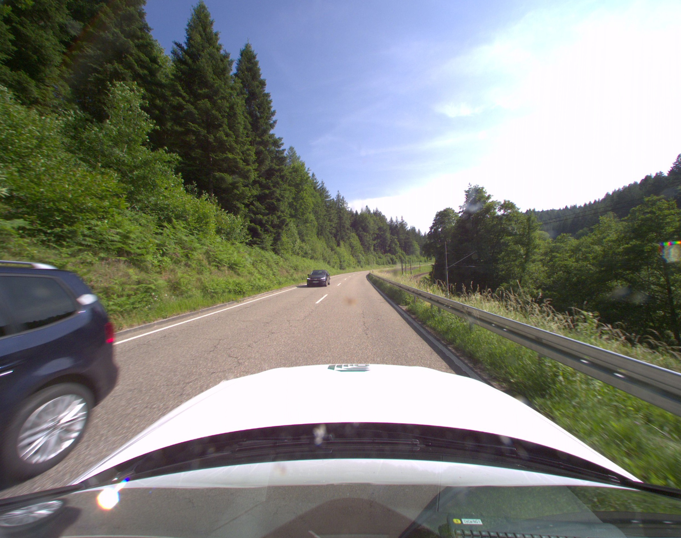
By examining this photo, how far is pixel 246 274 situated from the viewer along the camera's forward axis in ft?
54.0

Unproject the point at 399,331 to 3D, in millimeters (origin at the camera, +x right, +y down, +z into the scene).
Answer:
(1340, 1552, 6306)

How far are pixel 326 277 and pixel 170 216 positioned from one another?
12.9 m

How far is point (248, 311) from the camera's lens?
9787 millimetres

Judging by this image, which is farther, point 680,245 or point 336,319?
point 680,245

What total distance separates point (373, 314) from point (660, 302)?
3399 centimetres

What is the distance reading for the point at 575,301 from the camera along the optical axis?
37627 mm

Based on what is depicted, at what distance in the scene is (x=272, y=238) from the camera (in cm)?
2688

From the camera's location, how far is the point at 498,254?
57.4 m

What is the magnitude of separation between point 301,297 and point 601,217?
3984 cm

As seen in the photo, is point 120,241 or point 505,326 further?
point 120,241

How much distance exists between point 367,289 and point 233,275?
927 cm

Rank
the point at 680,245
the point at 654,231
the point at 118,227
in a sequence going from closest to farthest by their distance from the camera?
the point at 118,227 → the point at 654,231 → the point at 680,245

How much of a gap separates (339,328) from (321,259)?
168 ft

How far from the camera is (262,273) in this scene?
19477mm

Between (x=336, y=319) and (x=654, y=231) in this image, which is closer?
(x=336, y=319)

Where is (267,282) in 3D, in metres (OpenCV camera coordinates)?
(-5.47, 1.01, 17.90)

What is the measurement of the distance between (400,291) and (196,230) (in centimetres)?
1124

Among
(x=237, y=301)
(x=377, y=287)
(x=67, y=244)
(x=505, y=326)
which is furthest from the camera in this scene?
(x=377, y=287)

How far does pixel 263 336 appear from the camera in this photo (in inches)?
231

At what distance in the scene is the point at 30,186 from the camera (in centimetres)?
644

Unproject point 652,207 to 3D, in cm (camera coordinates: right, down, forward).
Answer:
(3225, -617, 2675)

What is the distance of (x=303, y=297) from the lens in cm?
1427
